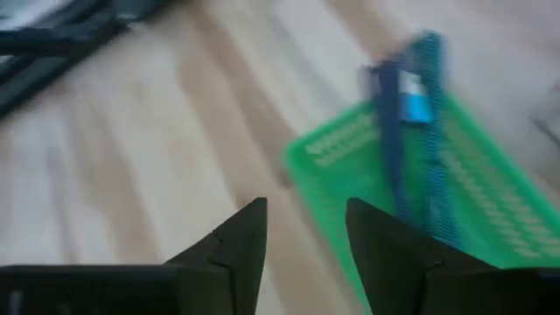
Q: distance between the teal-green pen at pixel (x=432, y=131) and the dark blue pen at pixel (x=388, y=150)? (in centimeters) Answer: 3.0
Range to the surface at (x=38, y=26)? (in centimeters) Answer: 33.0
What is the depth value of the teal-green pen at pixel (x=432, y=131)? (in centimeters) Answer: 17.4
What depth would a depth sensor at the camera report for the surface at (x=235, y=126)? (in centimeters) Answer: 27.6
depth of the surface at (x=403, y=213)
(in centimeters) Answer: 18.4
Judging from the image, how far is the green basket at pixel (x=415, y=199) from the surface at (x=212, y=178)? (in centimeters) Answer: 17.4
